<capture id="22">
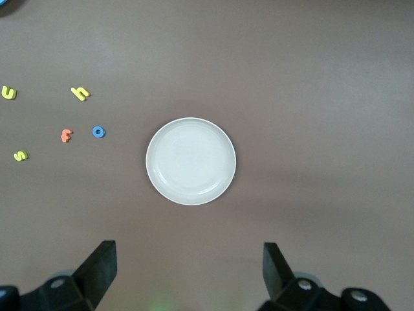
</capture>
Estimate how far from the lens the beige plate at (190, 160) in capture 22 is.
56.9 centimetres
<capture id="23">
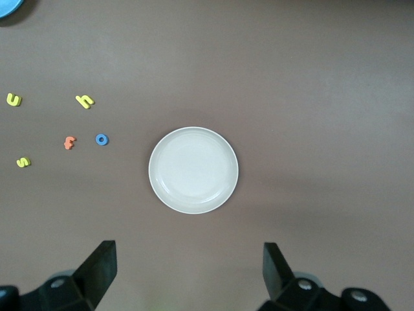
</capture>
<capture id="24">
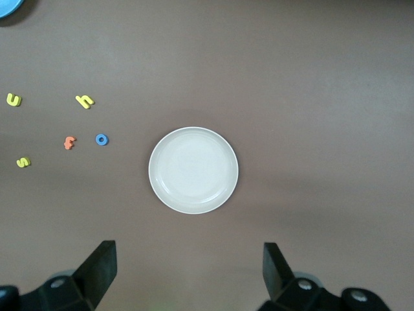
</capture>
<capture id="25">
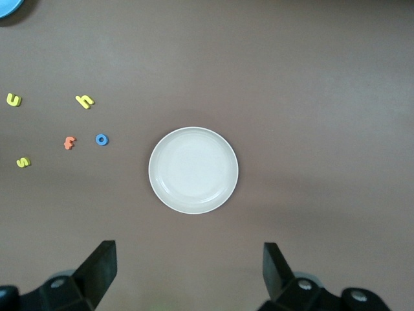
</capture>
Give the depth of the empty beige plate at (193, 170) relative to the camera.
57.2 centimetres
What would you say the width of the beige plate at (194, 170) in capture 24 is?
20.1 centimetres
